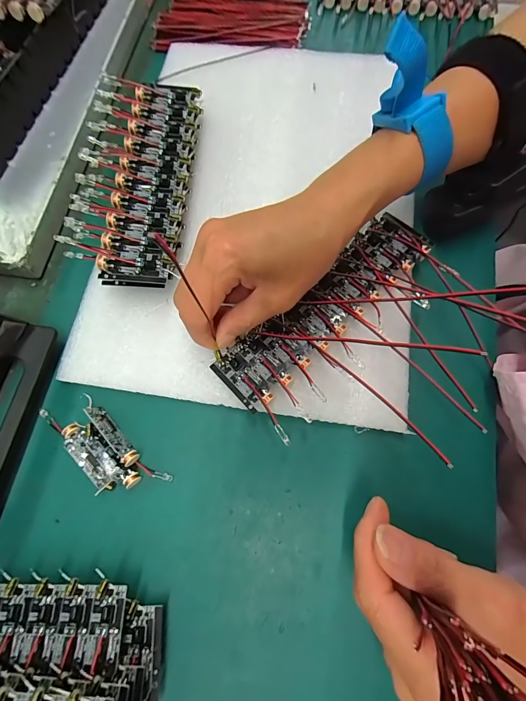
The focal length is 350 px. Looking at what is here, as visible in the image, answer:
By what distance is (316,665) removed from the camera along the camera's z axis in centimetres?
17.9

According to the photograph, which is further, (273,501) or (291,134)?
(291,134)

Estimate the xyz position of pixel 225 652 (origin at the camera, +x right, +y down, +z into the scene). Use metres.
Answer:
(-0.020, 0.157, 0.181)

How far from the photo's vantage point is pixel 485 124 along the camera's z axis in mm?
185

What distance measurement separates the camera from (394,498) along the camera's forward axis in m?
0.200

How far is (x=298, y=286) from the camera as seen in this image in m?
0.183

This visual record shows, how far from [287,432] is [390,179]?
0.149m

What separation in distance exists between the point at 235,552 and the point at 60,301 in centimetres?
20.5

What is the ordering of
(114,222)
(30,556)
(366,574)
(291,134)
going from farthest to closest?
(291,134), (114,222), (30,556), (366,574)

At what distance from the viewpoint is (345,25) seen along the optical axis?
1.090 ft

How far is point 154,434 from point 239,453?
0.179 feet

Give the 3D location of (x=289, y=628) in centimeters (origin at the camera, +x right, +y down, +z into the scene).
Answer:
(1.4, 14.5, 18.2)

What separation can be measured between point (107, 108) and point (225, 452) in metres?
0.251

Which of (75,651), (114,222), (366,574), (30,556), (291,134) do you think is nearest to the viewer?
(366,574)

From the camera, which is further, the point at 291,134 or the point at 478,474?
the point at 291,134

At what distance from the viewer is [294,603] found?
0.609 feet

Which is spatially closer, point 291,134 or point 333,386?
point 333,386

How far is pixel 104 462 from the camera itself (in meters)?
0.208

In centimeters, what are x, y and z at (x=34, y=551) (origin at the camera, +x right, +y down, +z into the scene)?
(-12.6, 11.1, 19.2)

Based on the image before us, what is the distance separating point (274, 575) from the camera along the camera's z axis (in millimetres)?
190

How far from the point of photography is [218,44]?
0.311 metres

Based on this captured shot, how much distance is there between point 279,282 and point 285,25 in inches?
11.72

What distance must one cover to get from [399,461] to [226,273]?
144mm
